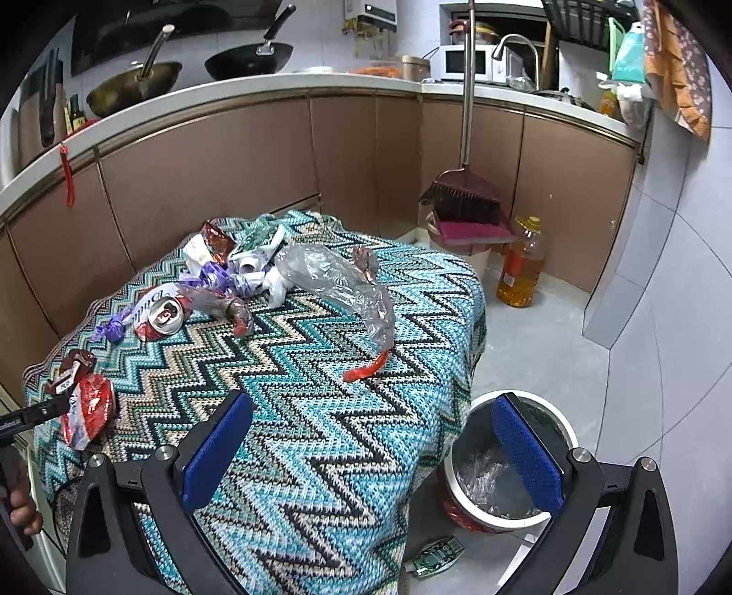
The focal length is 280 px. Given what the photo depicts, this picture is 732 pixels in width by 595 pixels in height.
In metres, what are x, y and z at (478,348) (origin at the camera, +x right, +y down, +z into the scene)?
(0.172, 0.058, 0.433)

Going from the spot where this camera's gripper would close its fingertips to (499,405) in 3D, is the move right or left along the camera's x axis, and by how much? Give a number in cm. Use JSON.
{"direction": "right", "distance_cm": 5.3}

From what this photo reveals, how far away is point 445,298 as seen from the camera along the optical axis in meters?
0.320

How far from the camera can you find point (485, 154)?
93.2 cm

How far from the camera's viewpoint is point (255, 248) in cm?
39.5

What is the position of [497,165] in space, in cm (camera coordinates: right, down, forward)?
(49.2, -58.0, 93.0)

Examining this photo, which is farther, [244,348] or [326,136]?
[326,136]

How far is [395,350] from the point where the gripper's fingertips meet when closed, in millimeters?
140

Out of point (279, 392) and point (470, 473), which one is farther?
point (470, 473)

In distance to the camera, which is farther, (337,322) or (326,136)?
(326,136)

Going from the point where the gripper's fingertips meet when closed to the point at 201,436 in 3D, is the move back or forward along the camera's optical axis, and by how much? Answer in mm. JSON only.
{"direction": "back", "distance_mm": 53}

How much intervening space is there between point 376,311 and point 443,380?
88mm

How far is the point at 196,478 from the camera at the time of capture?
6.2 cm

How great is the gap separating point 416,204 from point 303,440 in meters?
1.263

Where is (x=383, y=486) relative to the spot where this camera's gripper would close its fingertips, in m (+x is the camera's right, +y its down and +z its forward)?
(0.006, 0.087, 0.043)

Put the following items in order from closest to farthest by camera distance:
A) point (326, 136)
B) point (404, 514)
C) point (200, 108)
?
1. point (404, 514)
2. point (200, 108)
3. point (326, 136)

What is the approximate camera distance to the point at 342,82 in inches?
24.99

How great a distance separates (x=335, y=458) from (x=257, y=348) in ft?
0.476

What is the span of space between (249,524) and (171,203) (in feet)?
2.027

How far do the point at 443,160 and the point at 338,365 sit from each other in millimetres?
1130

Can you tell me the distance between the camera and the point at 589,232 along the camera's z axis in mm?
824

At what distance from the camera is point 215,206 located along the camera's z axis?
0.562 metres

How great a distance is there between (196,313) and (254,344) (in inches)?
4.77

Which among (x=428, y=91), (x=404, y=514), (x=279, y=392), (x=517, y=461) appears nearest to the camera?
(x=517, y=461)

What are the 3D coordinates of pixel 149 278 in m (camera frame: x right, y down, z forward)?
(-0.418, -0.062, 0.403)

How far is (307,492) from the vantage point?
0.545 ft

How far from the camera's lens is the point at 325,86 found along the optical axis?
0.609 metres
